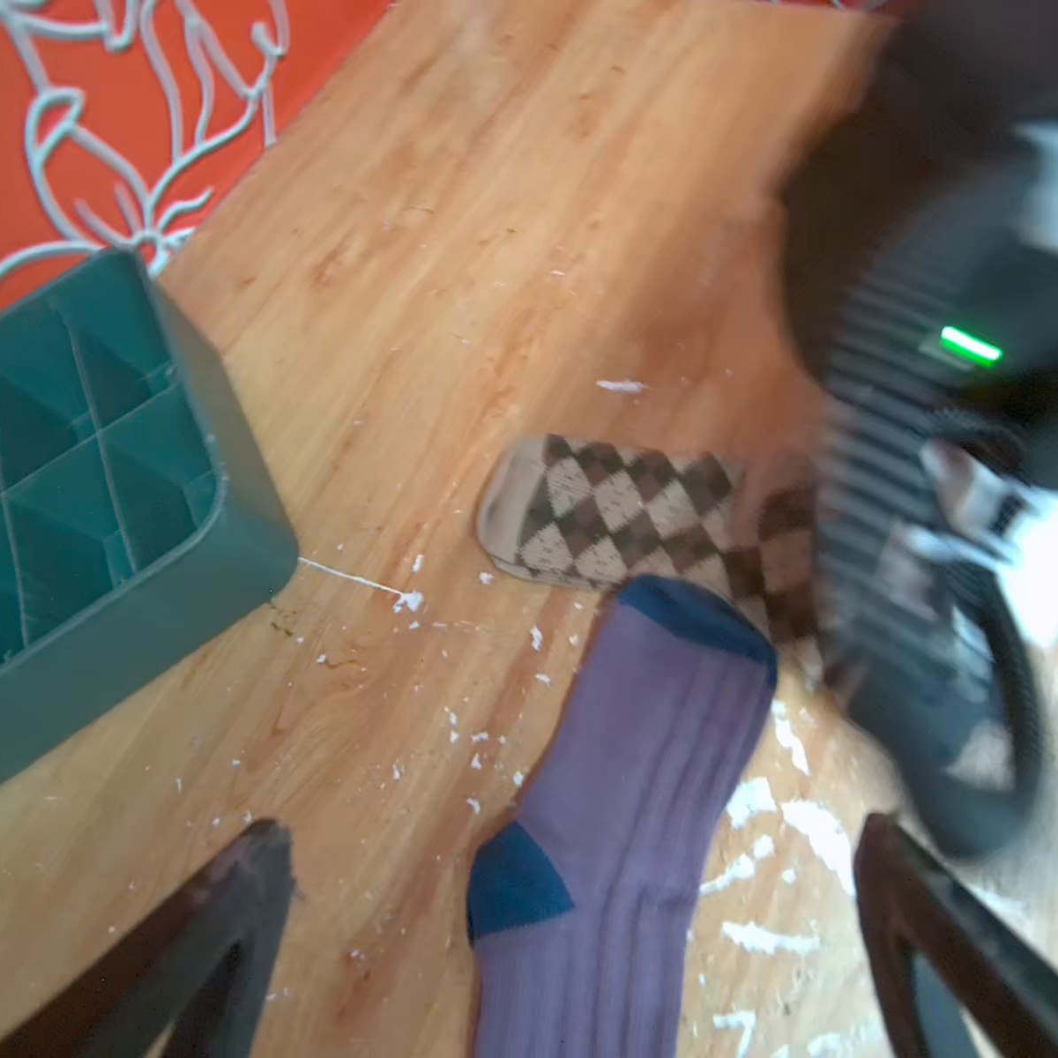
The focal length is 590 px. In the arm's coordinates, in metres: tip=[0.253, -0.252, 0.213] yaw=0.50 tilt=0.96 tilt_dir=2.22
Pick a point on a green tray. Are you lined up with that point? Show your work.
Green tray: at (25, 706)
Where the gripper would land if lowered straight down: (643, 844)
Error right in the image ~ -0.299 m
Error up in the image ~ 0.057 m
Image right, in the arm's axes = (cos(yaw), sin(yaw)) = (cos(0.50), sin(0.50)) = (0.878, 0.479)
Image up, in the arm's axes = (-sin(yaw), cos(yaw)) = (-0.479, 0.878)
Move = error right * image right + error up * image up = -0.299 * (0.878, 0.479) + 0.057 * (-0.479, 0.878) = (-0.290, -0.093) m
Target = tip + move = (0.253, -0.252) + (-0.290, -0.093) = (-0.037, -0.345) m
Distance to move = sqrt((-0.290)**2 + (-0.093)**2) = 0.305 m
Lined up (within 0.02 m)? 0.305 >= 0.02, so no
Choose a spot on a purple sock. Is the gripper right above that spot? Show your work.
Purple sock: at (640, 761)
Where the gripper would land if lowered straight down: (643, 844)
Error right in the image ~ 0.001 m
Error up in the image ~ 0.031 m
Image right, in the arm's axes = (cos(yaw), sin(yaw)) = (cos(0.50), sin(0.50)) = (0.878, 0.479)
Image up, in the arm's axes = (-sin(yaw), cos(yaw)) = (-0.479, 0.878)
Move = error right * image right + error up * image up = 0.001 * (0.878, 0.479) + 0.031 * (-0.479, 0.878) = (-0.014, 0.028) m
Target = tip + move = (0.253, -0.252) + (-0.014, 0.028) = (0.239, -0.224) m
Distance to move = sqrt((-0.014)**2 + 0.028**2) = 0.031 m
Lined up (within 0.02 m)? 0.031 >= 0.02, so no
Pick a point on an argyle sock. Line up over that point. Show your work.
Argyle sock: at (620, 512)
Where the gripper would land if lowered straight down: (643, 844)
Error right in the image ~ -0.003 m
Error up in the image ~ 0.155 m
Image right, in the arm's axes = (cos(yaw), sin(yaw)) = (cos(0.50), sin(0.50)) = (0.878, 0.479)
Image up, in the arm's axes = (-sin(yaw), cos(yaw)) = (-0.479, 0.878)
Move = error right * image right + error up * image up = -0.003 * (0.878, 0.479) + 0.155 * (-0.479, 0.878) = (-0.077, 0.135) m
Target = tip + move = (0.253, -0.252) + (-0.077, 0.135) = (0.176, -0.117) m
Distance to move = sqrt((-0.077)**2 + 0.135**2) = 0.155 m
Lined up before the move (within 0.02 m)? 0.155 >= 0.02, so no
